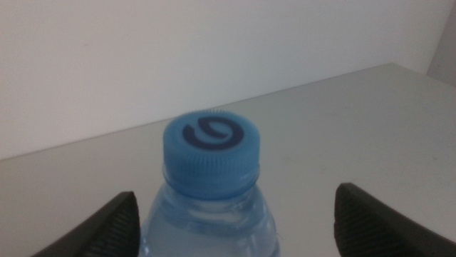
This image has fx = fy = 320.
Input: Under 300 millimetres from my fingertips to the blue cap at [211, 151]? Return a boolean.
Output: True
